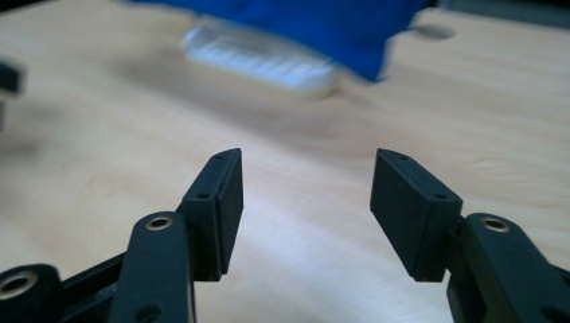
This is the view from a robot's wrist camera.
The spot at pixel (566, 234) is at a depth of 16.6 cm.
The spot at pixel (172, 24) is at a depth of 38.0 cm.
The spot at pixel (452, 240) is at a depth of 7.0 cm.
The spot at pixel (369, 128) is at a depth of 23.2 cm.
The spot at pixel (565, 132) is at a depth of 22.9 cm.
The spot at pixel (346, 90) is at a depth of 27.0 cm.
